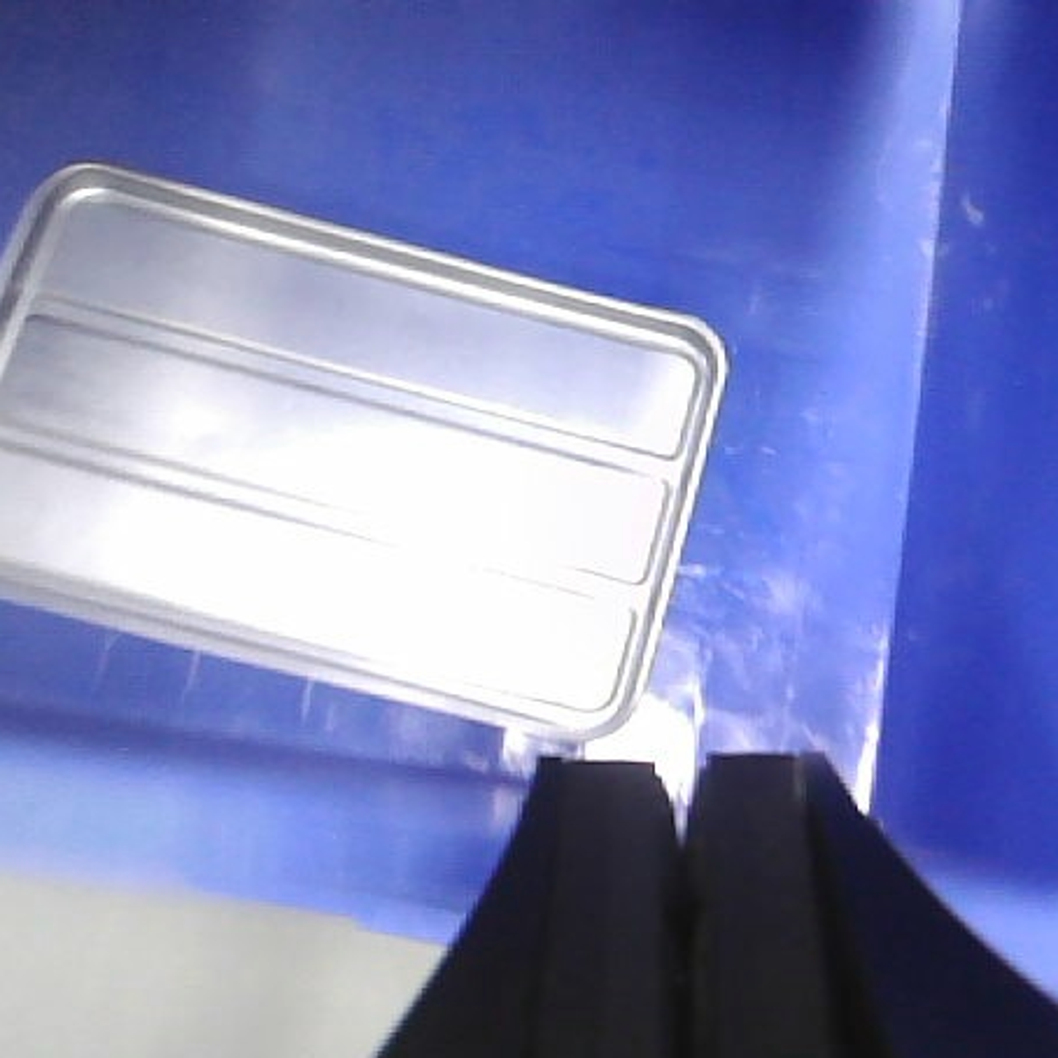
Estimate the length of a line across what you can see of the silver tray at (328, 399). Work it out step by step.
Actual size: about 13.9 cm
Edge pixels: (260, 662), (372, 236)
Apparent size = sqrt((372 - 260)^2 + (662 - 236)^2) = 440 px
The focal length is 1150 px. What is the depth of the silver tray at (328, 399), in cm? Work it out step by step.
Depth = focal length * actual size / apparent size = 1150 * 13.9 / 440 = 36.3 cm
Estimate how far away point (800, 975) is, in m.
0.07
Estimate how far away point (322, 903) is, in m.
0.18
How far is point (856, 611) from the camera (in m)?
0.36
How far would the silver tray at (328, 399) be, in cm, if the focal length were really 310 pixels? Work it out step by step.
Depth = focal length * actual size / apparent size = 310 * 13.9 / 440 = 9.8 cm
